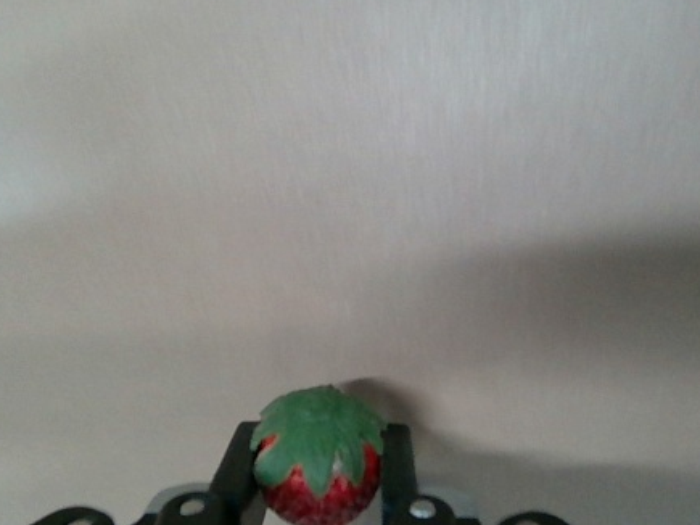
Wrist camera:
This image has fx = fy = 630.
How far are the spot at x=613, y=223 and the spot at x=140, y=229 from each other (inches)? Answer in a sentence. From the spot at x=613, y=223 to the spot at x=140, y=229 it is 5.2 inches.
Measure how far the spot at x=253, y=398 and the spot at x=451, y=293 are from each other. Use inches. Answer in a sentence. The Euclidean distance from the spot at x=253, y=398 to the spot at x=451, y=293 measures 2.7 inches.
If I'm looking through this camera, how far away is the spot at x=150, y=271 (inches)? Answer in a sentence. The z-distance from the camera to the spot at x=150, y=271 is 7.5 inches.
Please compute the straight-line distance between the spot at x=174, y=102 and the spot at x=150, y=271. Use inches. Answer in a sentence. A straight line from the spot at x=174, y=102 to the spot at x=150, y=271 would be 2.0 inches long.
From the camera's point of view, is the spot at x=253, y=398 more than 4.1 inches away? Yes.
